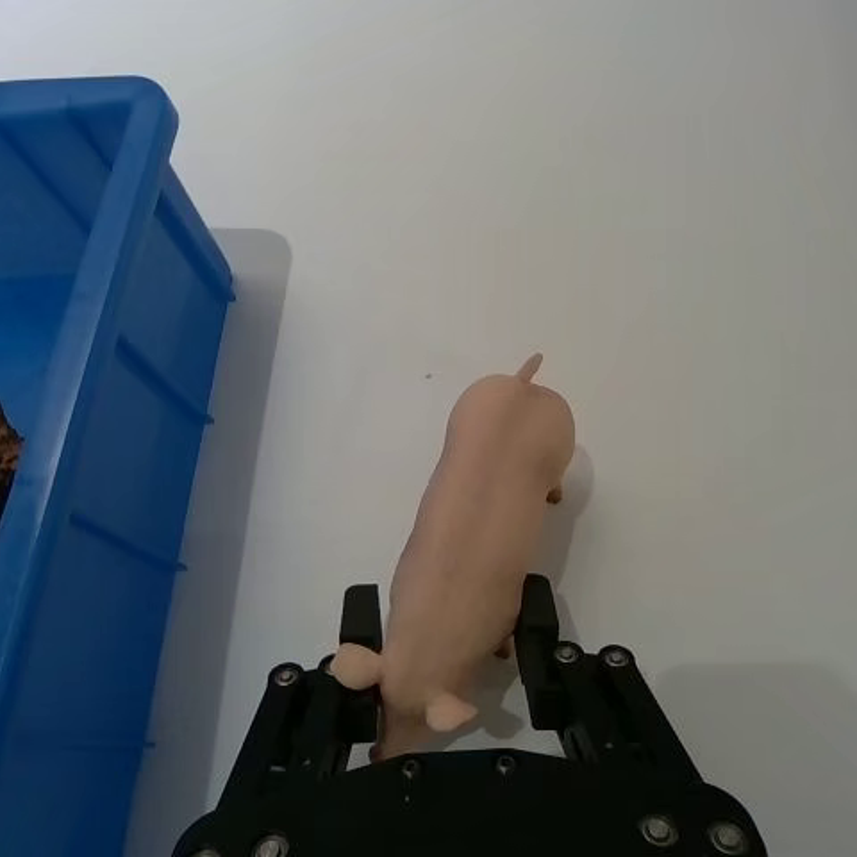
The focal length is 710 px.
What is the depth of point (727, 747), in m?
0.170
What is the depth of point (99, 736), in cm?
16.6
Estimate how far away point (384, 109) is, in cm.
27.8
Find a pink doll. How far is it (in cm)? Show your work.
Position in the image: (482, 500)
Edge pixels: (376, 749), (549, 388)
Size in pixels = √((549 - 376)² + (749 - 388)²) = 400 px
Actual size ≈ 9.1 cm
Depth = focal length · actual size / size in pixels = 710 · 9.1 / 400 = 16.2 cm
